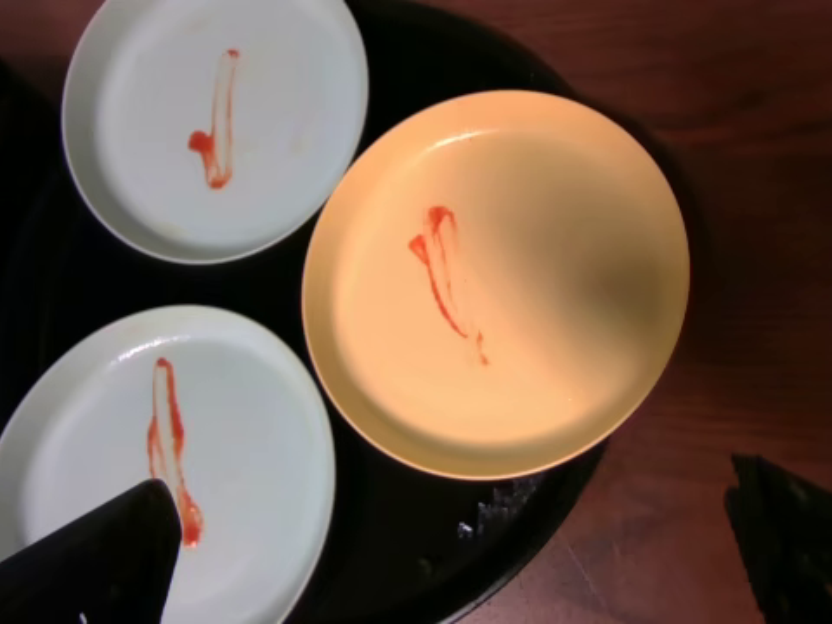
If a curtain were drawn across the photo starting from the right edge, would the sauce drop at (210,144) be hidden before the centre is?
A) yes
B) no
B

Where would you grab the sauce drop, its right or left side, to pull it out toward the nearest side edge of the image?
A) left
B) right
A

